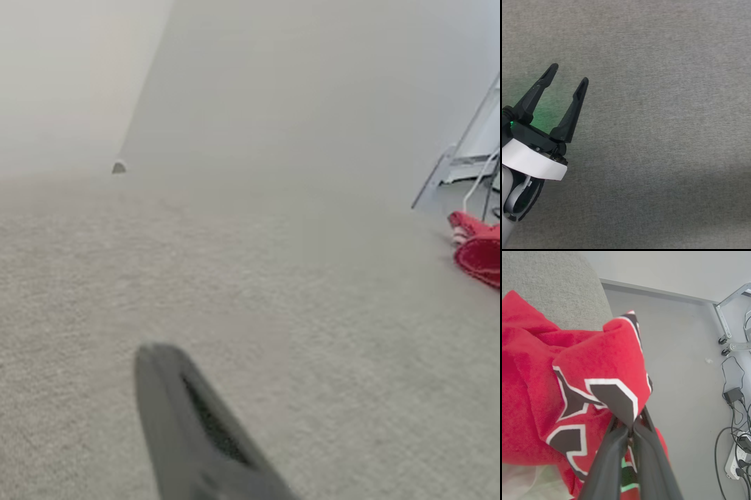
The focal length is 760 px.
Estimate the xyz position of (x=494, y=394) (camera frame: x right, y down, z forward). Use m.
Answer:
(0.092, 0.057, 0.349)

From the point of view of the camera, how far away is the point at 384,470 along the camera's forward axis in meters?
0.261

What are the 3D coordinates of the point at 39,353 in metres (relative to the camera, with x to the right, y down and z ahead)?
(-0.064, 0.032, 0.236)

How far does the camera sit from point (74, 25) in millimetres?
586

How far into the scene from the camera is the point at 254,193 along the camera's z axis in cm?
47.6

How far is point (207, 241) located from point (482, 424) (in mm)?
133

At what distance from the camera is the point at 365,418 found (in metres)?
0.286

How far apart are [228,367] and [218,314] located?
37mm

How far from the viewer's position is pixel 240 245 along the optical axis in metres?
0.388

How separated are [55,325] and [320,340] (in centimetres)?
11.5

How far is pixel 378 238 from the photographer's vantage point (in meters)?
0.489

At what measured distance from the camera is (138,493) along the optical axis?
20.1 centimetres

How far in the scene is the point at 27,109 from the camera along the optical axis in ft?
1.944

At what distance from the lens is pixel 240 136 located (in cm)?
100.8

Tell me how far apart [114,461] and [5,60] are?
0.414 m

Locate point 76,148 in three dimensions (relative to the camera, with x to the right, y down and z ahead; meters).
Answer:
(-0.147, -0.091, 0.670)
